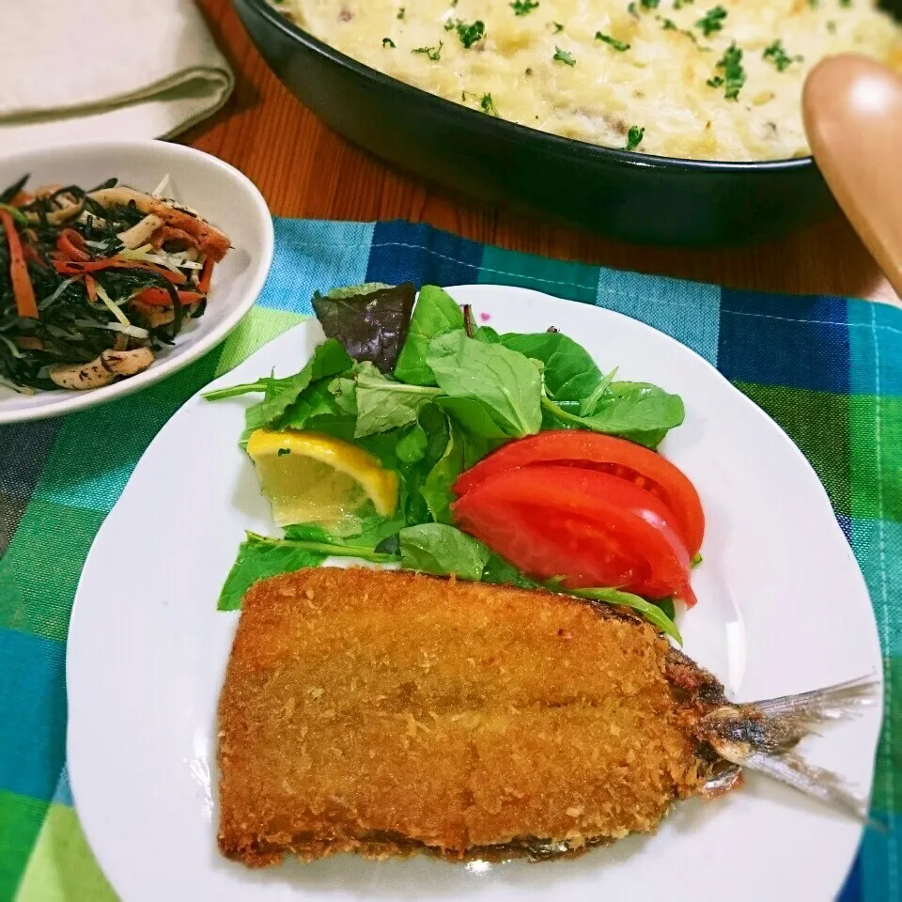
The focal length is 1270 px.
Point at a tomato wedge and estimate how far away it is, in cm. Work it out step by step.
Pixel: (602, 461)
Edge pixels: (489, 454), (698, 497)
Span in pixels = √((698 − 489)² + (497 − 454)²) = 213 px
Real span ≈ 6.1 cm
Distance from the camera = focal length × real span / span in pixels = 1270 × 6.1 / 213 = 36.4 cm
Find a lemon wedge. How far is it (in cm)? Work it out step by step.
Pixel: (318, 478)
Edge pixels: (247, 452), (396, 501)
Span in pixels = √((396 − 247)² + (501 − 452)²) = 157 px
Real span ≈ 4.6 cm
Distance from the camera = focal length × real span / span in pixels = 1270 × 4.6 / 157 = 37.2 cm
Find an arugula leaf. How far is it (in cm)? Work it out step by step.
Pixel: (627, 413)
Edge pixels: (550, 413), (685, 412)
Span in pixels = √((685 − 550)² + (413 − 412)²) = 135 px
Real span ≈ 3.9 cm
Distance from the camera = focal length × real span / span in pixels = 1270 × 3.9 / 135 = 36.7 cm
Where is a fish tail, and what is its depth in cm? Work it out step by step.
Pixel: (781, 736)
Edge pixels: (702, 726), (873, 704)
Span in pixels = √((873 − 702)² + (726 − 704)²) = 172 px
Real span ≈ 4.4 cm
Distance from the camera = focal length × real span / span in pixels = 1270 × 4.4 / 172 = 32.5 cm
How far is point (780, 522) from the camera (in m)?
0.361
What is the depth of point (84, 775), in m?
0.325
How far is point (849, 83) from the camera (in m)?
0.381
